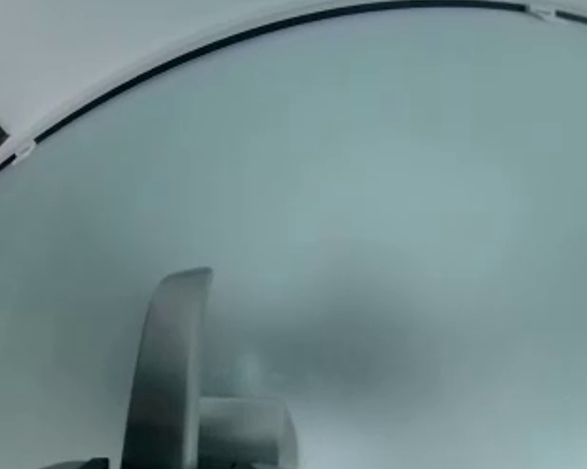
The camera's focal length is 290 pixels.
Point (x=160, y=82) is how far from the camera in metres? Around 0.557 m.
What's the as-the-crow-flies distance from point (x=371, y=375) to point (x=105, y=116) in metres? Approximately 0.653 m.
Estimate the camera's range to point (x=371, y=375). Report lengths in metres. Point (x=371, y=375) sits about 0.158 m away.
